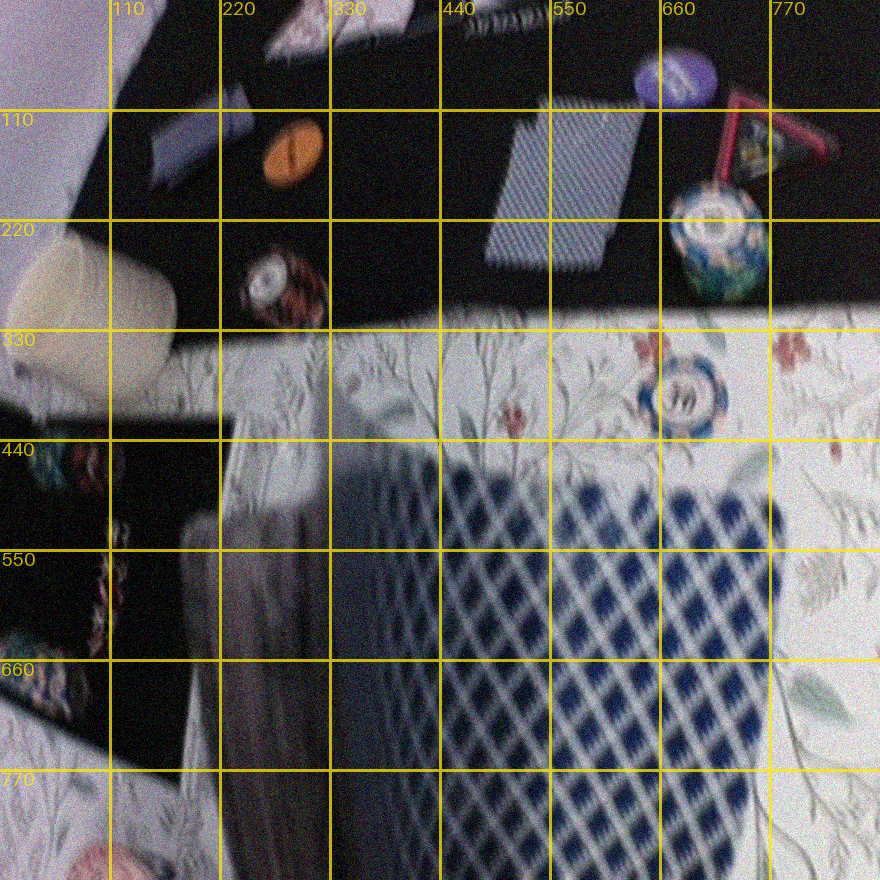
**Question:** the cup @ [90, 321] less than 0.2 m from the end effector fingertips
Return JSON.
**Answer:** {"answer": false}

